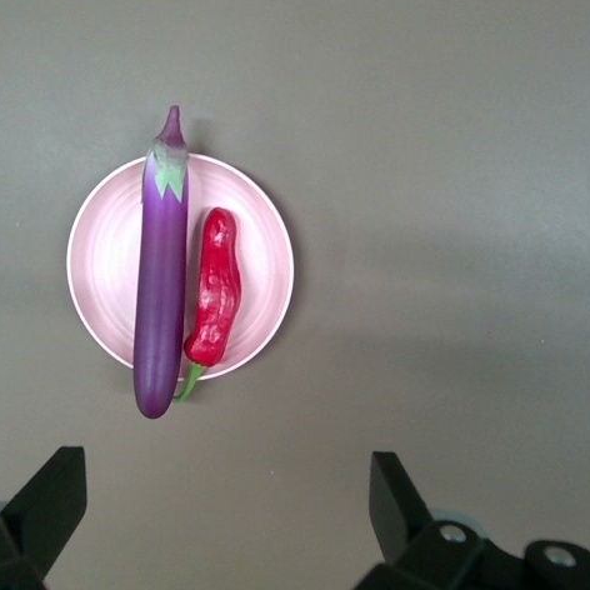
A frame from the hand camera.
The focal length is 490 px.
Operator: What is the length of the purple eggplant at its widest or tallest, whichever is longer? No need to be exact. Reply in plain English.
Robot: Measured along its longest side, the purple eggplant is about 252 mm.
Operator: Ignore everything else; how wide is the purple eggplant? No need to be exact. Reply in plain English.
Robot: The purple eggplant has a width of 36 mm.
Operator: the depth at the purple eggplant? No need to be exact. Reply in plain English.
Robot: The range from the camera to the purple eggplant is 372 mm.
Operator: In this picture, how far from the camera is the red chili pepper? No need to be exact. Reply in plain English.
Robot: In camera coordinates, the red chili pepper has a depth of 403 mm.
